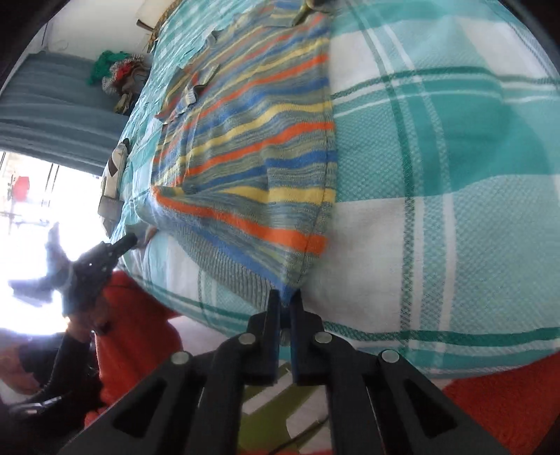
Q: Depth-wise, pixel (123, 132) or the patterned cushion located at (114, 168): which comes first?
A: the patterned cushion located at (114, 168)
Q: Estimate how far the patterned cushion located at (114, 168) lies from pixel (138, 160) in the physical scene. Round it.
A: 29 centimetres
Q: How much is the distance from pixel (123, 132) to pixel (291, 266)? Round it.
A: 155 centimetres
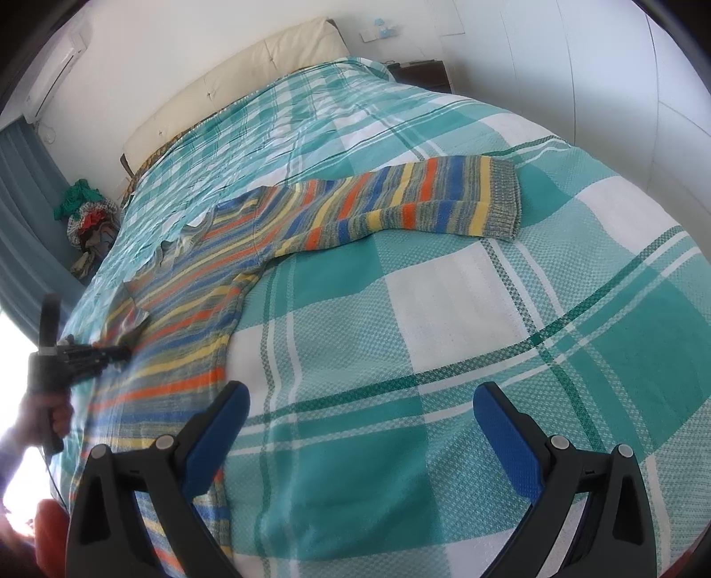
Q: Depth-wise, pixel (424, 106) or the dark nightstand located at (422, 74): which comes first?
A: pixel (424, 106)
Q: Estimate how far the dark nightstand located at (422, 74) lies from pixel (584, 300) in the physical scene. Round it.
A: 171 centimetres
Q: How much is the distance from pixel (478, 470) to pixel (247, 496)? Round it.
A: 13 centimetres
